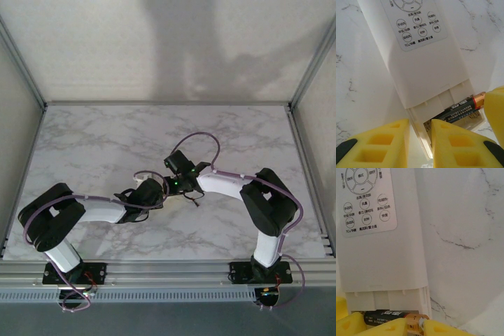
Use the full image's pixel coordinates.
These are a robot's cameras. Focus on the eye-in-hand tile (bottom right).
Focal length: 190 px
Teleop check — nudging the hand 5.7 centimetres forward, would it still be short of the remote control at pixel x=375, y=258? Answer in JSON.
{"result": false}

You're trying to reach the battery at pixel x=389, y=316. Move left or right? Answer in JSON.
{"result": "left"}

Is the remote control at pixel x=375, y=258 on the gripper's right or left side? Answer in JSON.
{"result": "left"}

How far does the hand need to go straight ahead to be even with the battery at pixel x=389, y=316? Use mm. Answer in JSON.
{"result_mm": 12}

